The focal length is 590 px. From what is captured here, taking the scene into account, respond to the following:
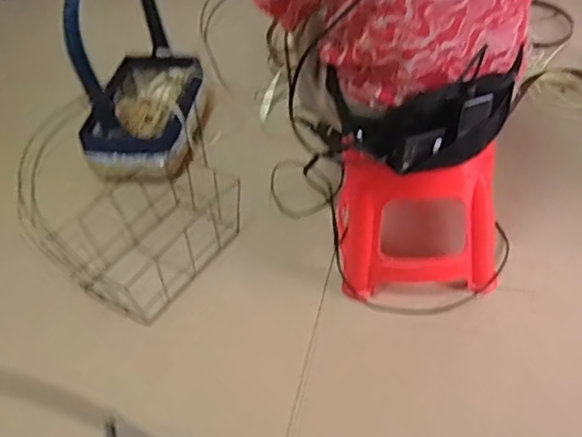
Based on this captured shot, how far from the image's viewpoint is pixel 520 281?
117.8 centimetres

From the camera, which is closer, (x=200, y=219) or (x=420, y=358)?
(x=420, y=358)

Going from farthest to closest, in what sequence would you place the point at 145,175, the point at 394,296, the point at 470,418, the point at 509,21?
1. the point at 145,175
2. the point at 394,296
3. the point at 470,418
4. the point at 509,21

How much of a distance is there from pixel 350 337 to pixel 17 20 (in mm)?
1816

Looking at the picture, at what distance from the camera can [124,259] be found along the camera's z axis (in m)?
1.373

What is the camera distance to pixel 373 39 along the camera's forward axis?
820mm

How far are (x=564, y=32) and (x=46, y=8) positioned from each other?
1.795m

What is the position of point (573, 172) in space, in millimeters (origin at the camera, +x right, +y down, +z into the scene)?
(689, -112, 1379)

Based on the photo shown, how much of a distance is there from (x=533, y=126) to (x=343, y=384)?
2.940ft

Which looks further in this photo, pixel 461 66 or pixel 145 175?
pixel 145 175

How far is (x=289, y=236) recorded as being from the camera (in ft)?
4.431

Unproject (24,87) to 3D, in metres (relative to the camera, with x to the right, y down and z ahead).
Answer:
(-0.953, -0.473, 2.323)

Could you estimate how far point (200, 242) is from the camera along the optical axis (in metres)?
1.332

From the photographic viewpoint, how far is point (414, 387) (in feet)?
3.401

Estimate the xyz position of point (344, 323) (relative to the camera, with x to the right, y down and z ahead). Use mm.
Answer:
(108, 207, 1155)

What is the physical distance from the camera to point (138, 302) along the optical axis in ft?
3.880

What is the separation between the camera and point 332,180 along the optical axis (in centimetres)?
134.5

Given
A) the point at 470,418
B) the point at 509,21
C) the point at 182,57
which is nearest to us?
the point at 509,21

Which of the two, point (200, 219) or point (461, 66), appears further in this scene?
point (200, 219)

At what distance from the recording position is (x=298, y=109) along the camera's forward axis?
4.006 ft

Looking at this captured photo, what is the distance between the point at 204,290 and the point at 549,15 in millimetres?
1430

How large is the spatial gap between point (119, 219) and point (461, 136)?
2.634 feet

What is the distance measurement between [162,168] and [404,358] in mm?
741
